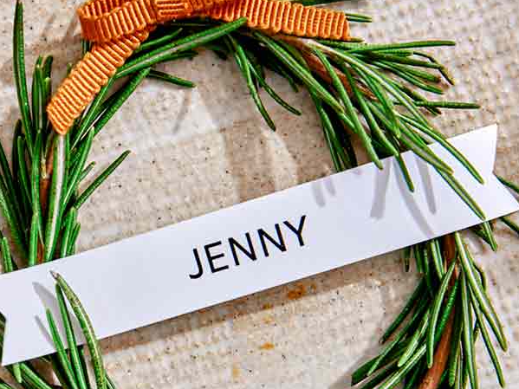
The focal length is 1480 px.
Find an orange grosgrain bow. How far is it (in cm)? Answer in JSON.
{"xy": [178, 2], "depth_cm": 25.8}
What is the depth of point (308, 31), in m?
0.26
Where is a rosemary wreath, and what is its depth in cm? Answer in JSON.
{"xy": [389, 377], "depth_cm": 26.2}
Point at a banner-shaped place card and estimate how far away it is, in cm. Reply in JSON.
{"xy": [250, 244], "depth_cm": 26.4}
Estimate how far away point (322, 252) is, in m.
0.26
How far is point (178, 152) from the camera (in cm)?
26.7
